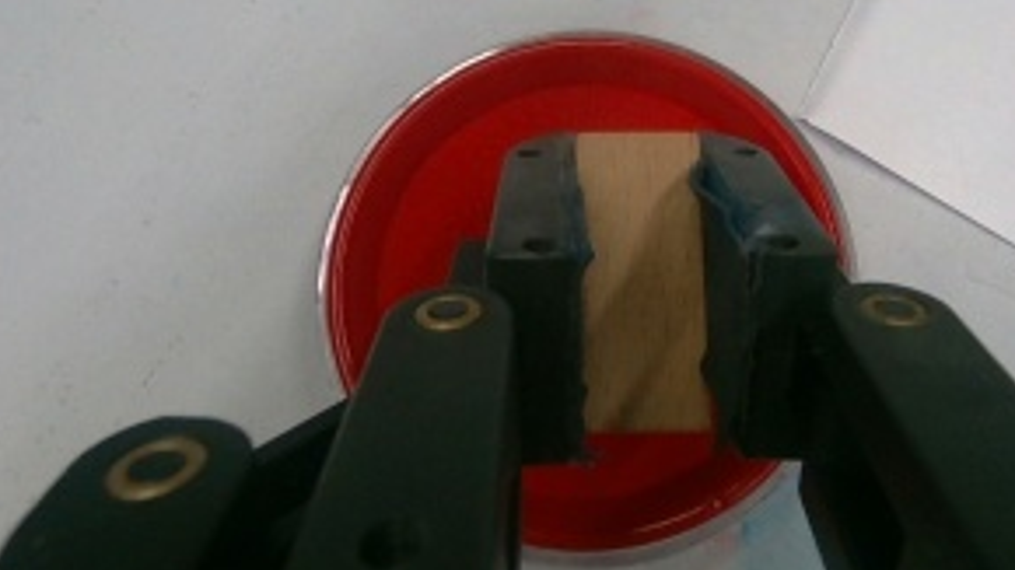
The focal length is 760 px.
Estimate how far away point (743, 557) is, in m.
0.117
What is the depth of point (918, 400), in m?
0.065
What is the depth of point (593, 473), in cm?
10.7
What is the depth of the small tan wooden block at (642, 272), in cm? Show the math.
Actual size ≈ 3.9 cm
Edges: (639, 133), (647, 426)
Size in pixels = sqrt((647 - 639)^2 + (426 - 133)^2) = 293 px
Depth = focal length * actual size / size in pixels = 760 * 3.9 / 293 = 10.1 cm
